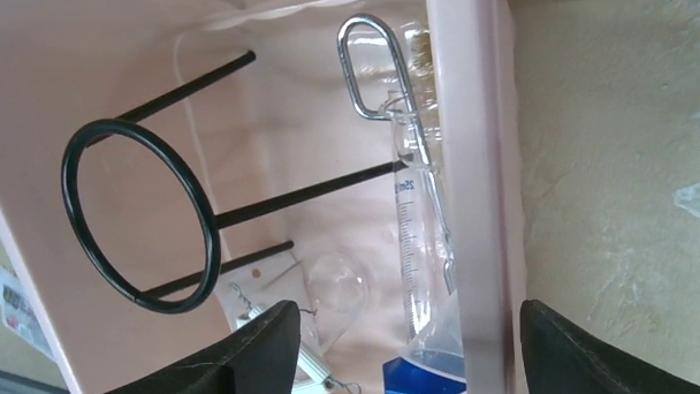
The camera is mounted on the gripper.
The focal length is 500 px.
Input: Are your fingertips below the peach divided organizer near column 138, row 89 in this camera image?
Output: yes
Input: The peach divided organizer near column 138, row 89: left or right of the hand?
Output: left
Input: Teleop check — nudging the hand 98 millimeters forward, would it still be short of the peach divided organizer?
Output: yes
